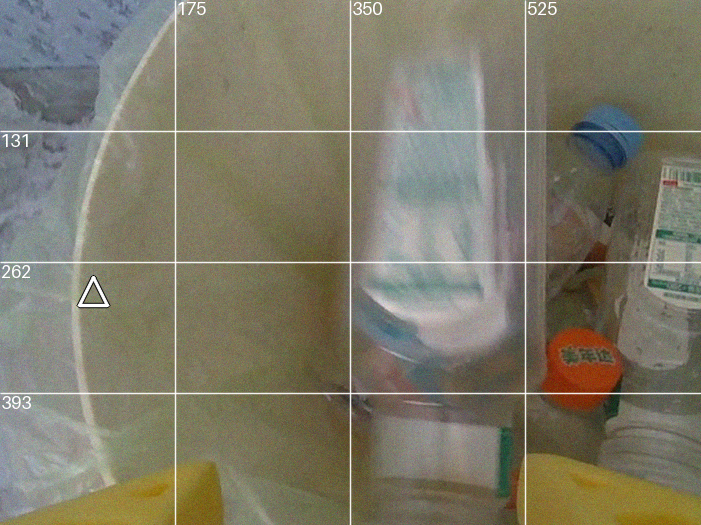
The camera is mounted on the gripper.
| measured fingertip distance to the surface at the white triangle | 10.3 cm |
